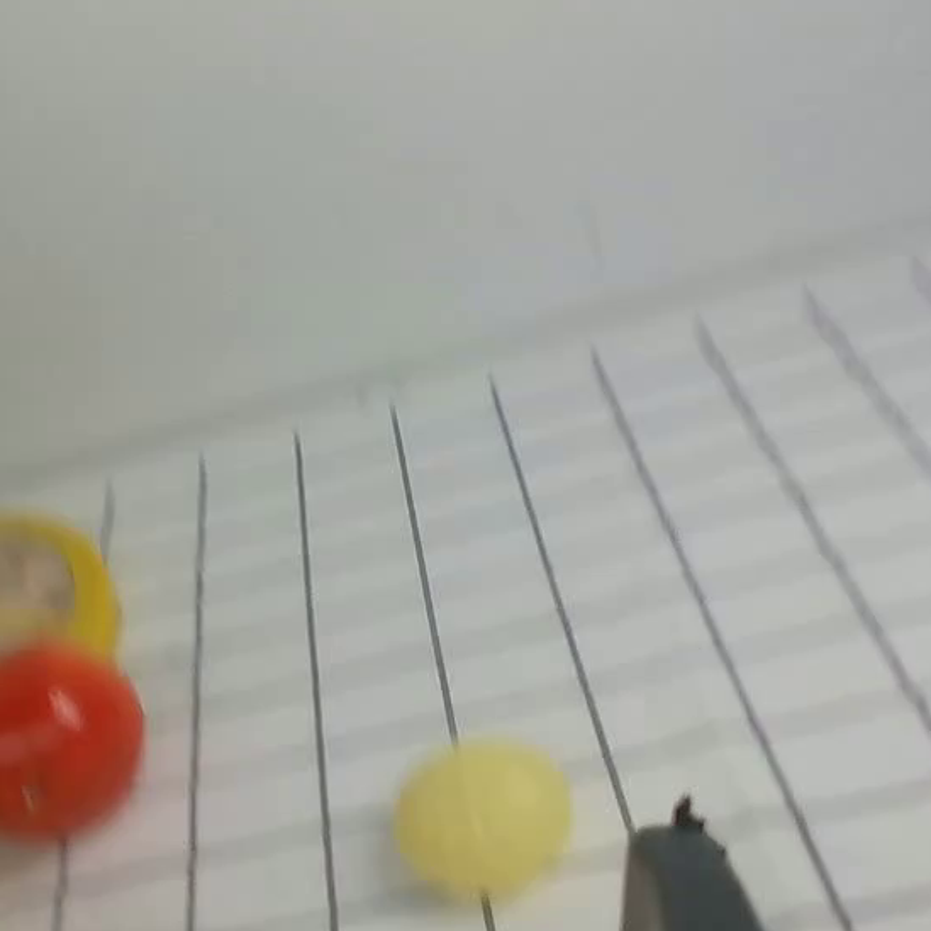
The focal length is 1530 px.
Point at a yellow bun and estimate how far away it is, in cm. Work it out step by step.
Location: (482, 816)
Edges: (392, 820), (572, 820)
Apparent size = 572 - 392 = 180 px
Physical size ~ 5.4 cm
Depth = focal length * physical size / apparent size = 1530 * 5.4 / 180 = 45.9 cm
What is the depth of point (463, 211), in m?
0.694
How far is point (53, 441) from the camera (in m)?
0.769
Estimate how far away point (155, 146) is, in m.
0.669
